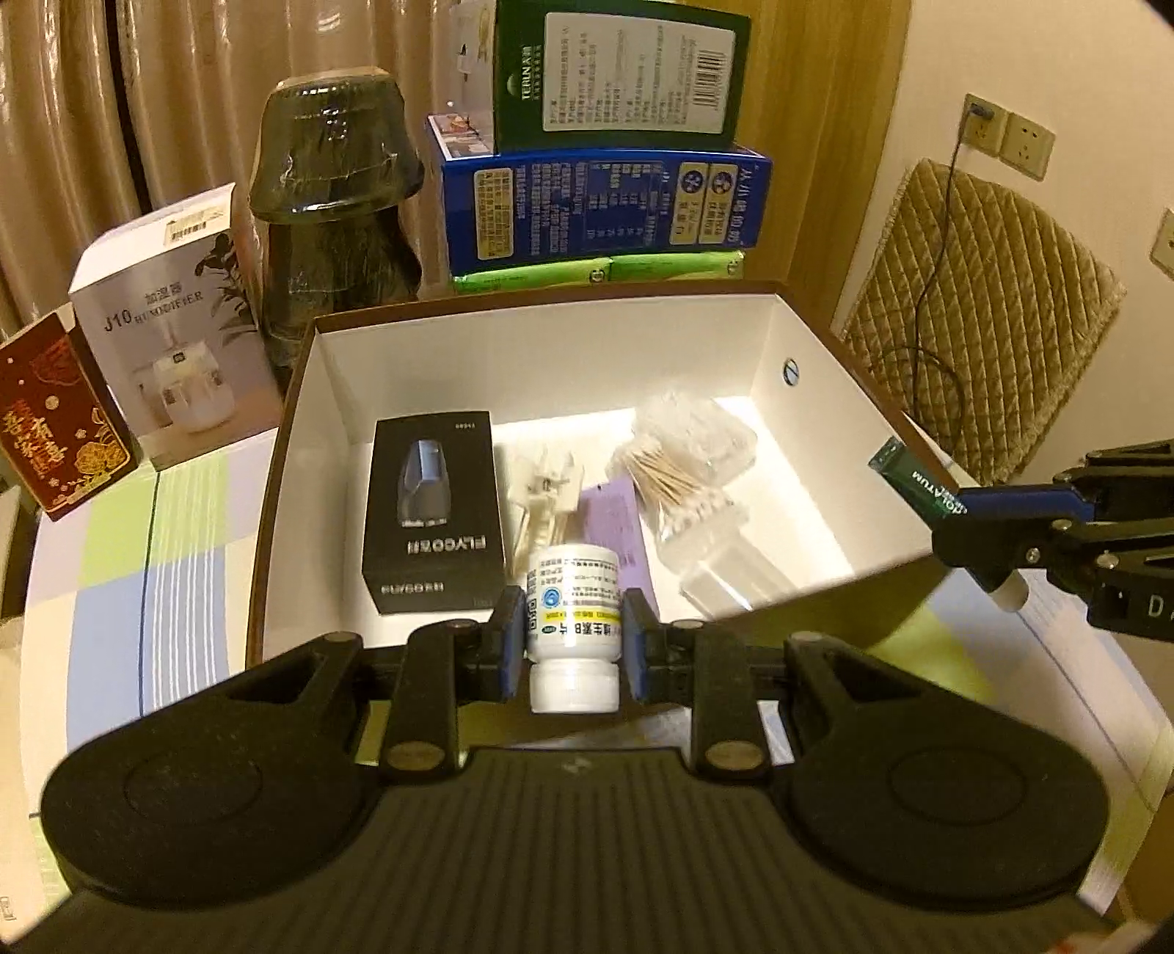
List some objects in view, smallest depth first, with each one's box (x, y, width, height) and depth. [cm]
- humidifier box: [70, 184, 211, 283], 29.1 cm
- humidifier box: [362, 412, 144, 201], 29.5 cm
- dark green box: [453, 0, 297, 153], 30.8 cm
- clear plastic container: [679, 534, 116, 85], 34.0 cm
- purple packet: [579, 474, 80, 142], 34.9 cm
- cotton swab bundle: [621, 437, 84, 69], 37.1 cm
- blue box: [429, 115, 342, 160], 38.1 cm
- clear plastic container: [633, 391, 123, 96], 38.9 cm
- white storage box: [249, 283, 682, 380], 39.7 cm
- beige quilted chair cover: [843, 159, 282, 325], 60.7 cm

